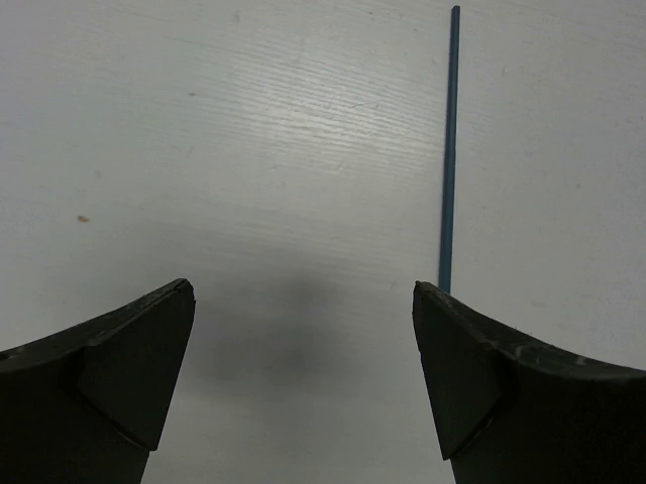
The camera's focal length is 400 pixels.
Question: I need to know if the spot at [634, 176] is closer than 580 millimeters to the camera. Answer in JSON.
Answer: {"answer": true}

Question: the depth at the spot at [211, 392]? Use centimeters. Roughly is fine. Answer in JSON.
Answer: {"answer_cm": 26}

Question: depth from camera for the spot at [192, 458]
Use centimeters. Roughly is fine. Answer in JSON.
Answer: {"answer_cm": 27}

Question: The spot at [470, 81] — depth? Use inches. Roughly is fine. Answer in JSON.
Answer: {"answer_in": 10}

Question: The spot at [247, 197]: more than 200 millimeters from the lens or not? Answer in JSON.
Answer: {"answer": true}

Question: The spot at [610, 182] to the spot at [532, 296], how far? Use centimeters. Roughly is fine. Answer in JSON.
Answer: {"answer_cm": 9}

